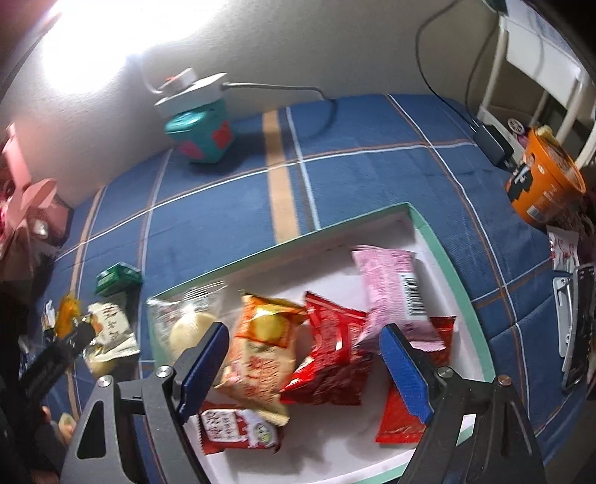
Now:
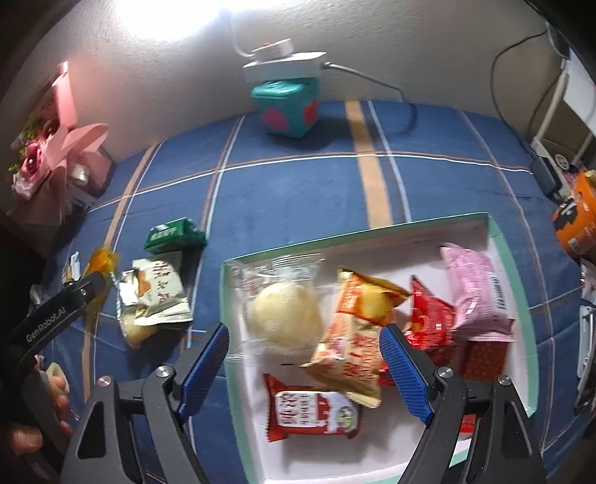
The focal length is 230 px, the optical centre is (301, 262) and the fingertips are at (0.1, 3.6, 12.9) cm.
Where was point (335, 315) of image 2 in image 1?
[234, 339]
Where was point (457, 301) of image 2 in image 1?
[368, 311]
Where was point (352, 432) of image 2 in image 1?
[274, 446]
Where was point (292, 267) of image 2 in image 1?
[197, 298]
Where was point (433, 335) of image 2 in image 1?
[328, 354]
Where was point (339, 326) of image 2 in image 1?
[236, 350]
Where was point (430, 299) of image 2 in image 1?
[329, 314]
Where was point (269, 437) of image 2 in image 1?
[204, 450]
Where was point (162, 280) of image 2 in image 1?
[111, 320]
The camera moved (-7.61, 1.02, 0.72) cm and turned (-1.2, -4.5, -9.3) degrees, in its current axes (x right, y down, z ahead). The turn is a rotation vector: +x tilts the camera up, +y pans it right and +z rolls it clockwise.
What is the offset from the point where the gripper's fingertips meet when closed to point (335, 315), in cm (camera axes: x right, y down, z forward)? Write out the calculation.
Match in image 1: (234, 339)
Lens distortion: too large to triangulate
Estimated depth ≈ 17.2 cm
Right of the camera = (x - centre x) × depth / focal length = (335 - 301) × 17.2 / 230 = 2.5 cm
Down from the camera = (y - centre y) × depth / focal length = (315 - 262) × 17.2 / 230 = 4.0 cm
From the fingertips = (right, down, depth) - fingertips = (2.5, 4.0, 17.2) - (0.1, 3.6, 12.9) = (2.4, 0.4, 4.3) cm
Would the fingertips close on that exact spot? no
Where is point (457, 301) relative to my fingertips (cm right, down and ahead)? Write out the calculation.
Match in image 1: (368, 311)
Lens distortion: too large to triangulate
Estimated depth ≈ 16.3 cm
Right of the camera ≈ 13.5 cm
Down from the camera ≈ 3.4 cm
From the fingertips = (right, down, depth) - fingertips = (13.5, 3.4, 16.3) - (0.1, 3.6, 12.9) = (13.4, -0.2, 3.4) cm
Would the fingertips close on that exact spot? no
